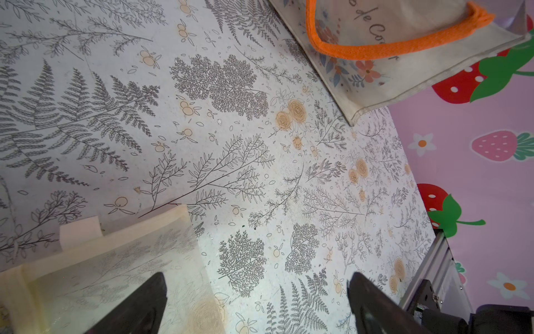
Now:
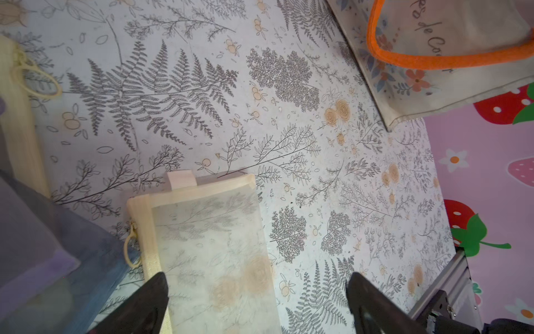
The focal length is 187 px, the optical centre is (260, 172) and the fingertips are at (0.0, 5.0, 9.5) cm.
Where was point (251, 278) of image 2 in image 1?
[196, 329]
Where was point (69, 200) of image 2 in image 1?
out of view
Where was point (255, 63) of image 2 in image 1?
[182, 74]
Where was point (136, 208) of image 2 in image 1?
[2, 288]
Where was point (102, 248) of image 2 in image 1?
out of view
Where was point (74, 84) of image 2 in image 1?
out of view
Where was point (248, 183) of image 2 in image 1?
[178, 217]
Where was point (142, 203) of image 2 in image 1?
[11, 281]
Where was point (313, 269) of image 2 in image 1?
[277, 296]
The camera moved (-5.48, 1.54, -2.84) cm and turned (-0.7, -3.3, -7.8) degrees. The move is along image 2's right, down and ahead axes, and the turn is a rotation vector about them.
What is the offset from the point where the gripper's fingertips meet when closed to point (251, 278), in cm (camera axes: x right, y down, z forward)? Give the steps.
Match in image 1: (196, 329)
Lens distortion: small
Corrected for the turn = (196, 329) rotated by (0.7, 3.3, 7.8) degrees = (189, 313)
Parallax in x = 189 − 251 = -62 px
Pixels from centre = 189 − 260 = -71 px
Depth = (focal length × move right − pixels from centre × move ahead) ÷ parallax = (187 × (-5.48) − (-71) × (-2.84)) ÷ (-62) = (-1024.76 − 201.64) ÷ (-62) = -1226.4 ÷ (-62) = 19.8 cm
Right of the camera ≈ -1.0 cm
Down from the camera ≈ 10.4 cm
From the fingertips = (right, down, depth) − fingertips = (-1.0, 10.4, 19.8) − (0.0, 5.0, 9.5) = (-1.0, 5.4, 10.3) cm
Would the fingertips close on that exact spot? no
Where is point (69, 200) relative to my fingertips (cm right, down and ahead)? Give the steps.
Match in image 1: out of view, so can't triangulate
Estimated depth ≈ 13.9 cm
Right of the camera ≈ -14.3 cm
Down from the camera ≈ 1.9 cm
From the fingertips = (right, down, depth) − fingertips = (-14.3, 1.9, 13.9) − (0.0, 5.0, 9.5) = (-14.3, -3.1, 4.4) cm
Would the fingertips close on that exact spot? no
